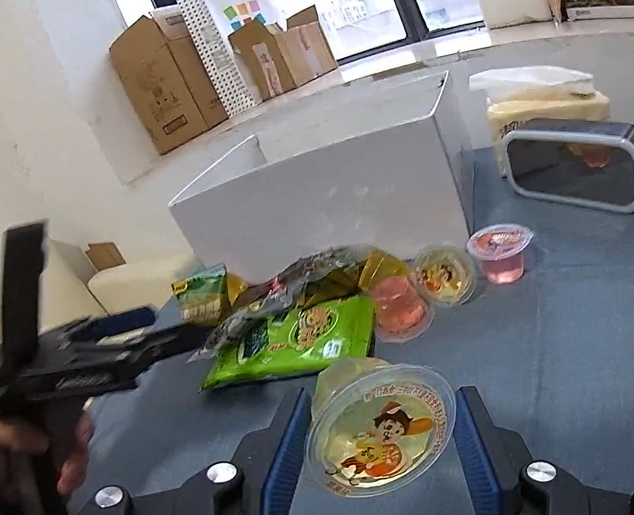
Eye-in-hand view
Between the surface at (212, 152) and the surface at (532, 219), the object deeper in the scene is the surface at (212, 152).
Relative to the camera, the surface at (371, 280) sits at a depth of 293 mm.
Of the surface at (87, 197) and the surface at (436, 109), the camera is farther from the surface at (87, 197).
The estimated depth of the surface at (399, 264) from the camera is 286 mm.
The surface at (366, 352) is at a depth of 256 mm.
